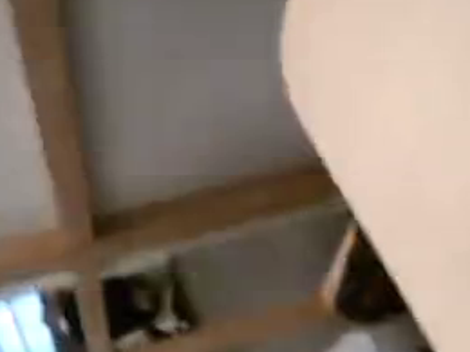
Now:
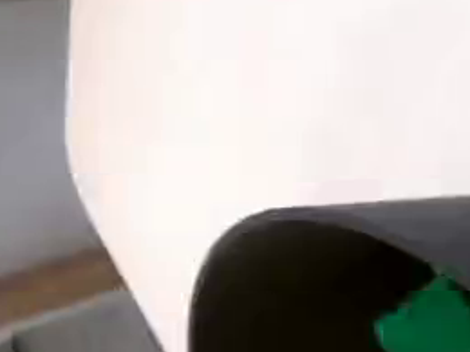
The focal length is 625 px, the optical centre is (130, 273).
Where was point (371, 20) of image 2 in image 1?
out of view
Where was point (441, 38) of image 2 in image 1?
out of view
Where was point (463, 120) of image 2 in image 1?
out of view
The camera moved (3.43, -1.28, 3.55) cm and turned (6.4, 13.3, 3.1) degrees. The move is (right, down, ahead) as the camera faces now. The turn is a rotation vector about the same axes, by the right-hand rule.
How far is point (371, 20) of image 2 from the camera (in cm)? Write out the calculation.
Same point in image 1: out of view, so can't triangulate
Depth ≈ 20.0 cm
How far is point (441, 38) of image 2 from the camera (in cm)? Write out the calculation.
Same point in image 1: out of view, so can't triangulate
Depth ≈ 18.3 cm
